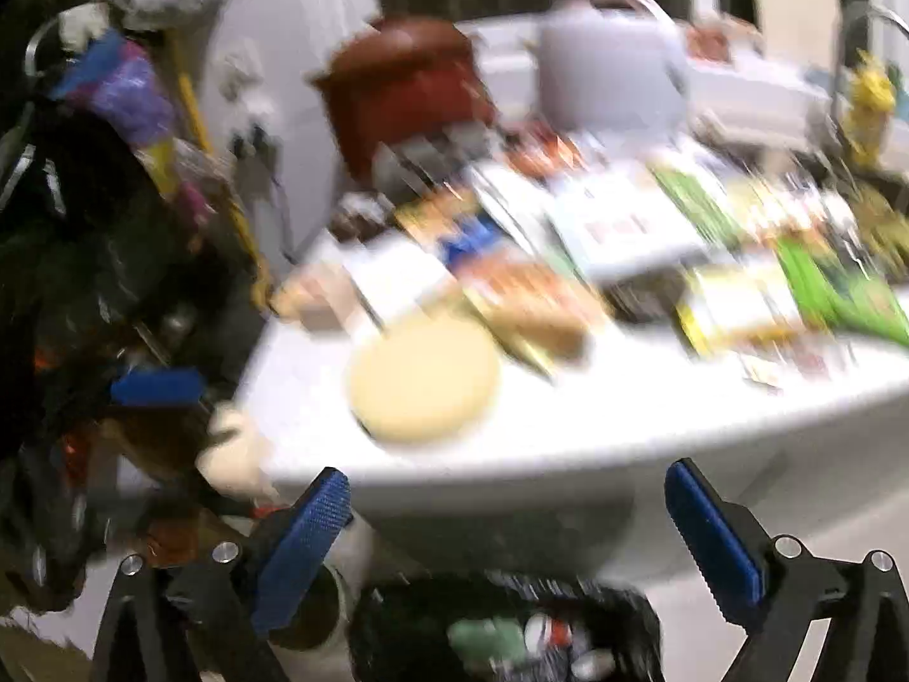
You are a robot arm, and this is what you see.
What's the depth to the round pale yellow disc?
Roughly 0.201 m.
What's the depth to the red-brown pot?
Roughly 0.337 m.
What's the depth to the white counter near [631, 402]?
Roughly 0.200 m.
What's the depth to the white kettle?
Roughly 0.330 m.
